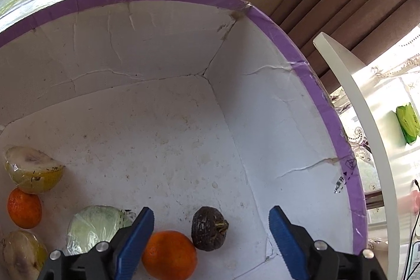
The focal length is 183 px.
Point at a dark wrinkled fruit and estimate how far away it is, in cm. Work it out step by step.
Location: (208, 232)
Edge pixels: (191, 224), (226, 233)
Size in the image = sqrt((226 - 191)^2 + (233 - 224)^2) = 36 px
True size: about 3.0 cm
Distance = focal length * true size / size in the image = 183 * 3.0 / 36 = 15.2 cm
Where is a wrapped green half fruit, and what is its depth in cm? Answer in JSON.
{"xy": [94, 228], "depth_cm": 10.5}
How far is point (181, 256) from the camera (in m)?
0.12
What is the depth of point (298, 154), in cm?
14.5
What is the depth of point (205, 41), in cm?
15.6
